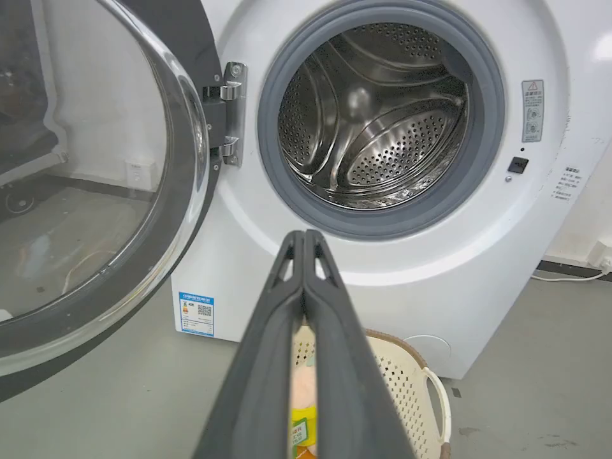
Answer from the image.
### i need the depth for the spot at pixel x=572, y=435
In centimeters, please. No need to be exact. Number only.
59

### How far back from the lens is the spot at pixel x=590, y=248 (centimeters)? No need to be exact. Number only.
105

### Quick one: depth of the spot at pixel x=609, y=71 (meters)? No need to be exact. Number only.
0.34

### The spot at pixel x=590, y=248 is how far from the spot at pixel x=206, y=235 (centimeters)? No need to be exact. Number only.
128

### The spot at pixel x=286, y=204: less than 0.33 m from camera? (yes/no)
No.

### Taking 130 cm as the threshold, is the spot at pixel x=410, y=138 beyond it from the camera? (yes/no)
No.

